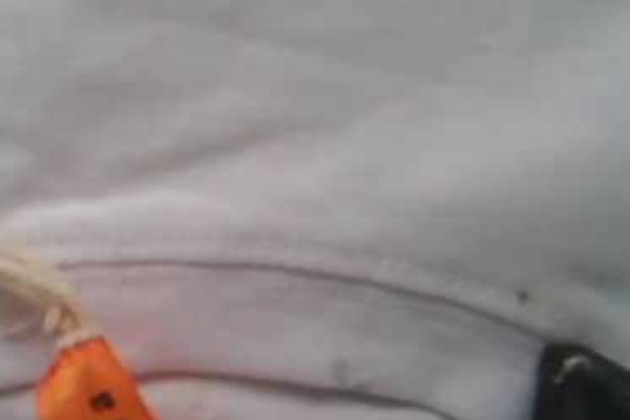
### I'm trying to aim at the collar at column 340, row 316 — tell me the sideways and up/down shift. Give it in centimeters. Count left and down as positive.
-1.8, -1.4

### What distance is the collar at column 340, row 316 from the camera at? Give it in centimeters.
11.9

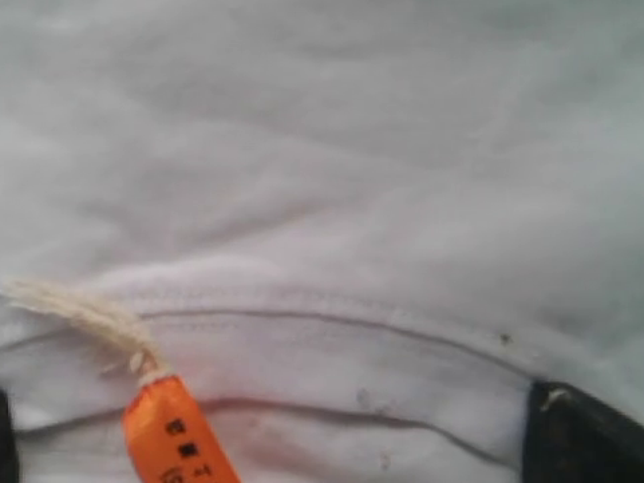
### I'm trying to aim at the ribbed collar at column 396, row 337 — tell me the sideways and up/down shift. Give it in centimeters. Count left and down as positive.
-2.3, -1.7

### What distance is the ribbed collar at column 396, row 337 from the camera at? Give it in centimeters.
11.8

